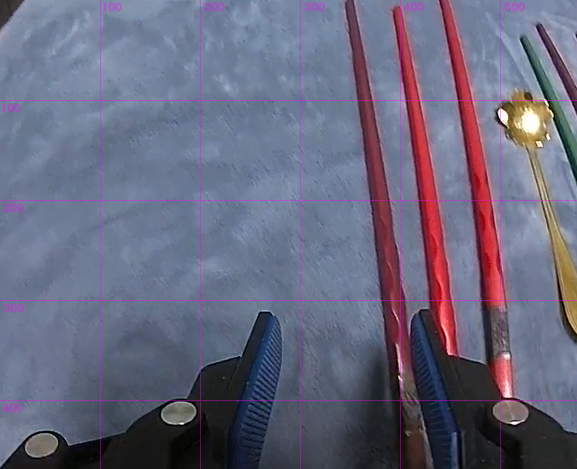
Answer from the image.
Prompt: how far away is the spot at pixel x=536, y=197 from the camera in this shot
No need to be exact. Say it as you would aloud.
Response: Seven inches

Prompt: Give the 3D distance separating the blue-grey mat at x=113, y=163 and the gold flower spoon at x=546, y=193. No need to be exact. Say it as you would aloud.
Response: Seven inches

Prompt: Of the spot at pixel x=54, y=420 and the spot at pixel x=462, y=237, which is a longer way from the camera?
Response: The spot at pixel x=462, y=237

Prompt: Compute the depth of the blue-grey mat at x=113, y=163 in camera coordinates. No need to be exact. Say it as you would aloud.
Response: Seven inches

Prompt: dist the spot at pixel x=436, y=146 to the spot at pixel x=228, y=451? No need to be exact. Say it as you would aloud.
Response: Six inches

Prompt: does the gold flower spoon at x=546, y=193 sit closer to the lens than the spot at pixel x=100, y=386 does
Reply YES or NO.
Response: NO

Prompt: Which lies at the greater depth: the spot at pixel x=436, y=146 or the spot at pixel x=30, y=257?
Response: The spot at pixel x=436, y=146

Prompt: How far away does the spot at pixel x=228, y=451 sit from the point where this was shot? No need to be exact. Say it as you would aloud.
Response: Three inches

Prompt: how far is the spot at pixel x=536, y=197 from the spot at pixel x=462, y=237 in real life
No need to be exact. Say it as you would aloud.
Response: Two inches

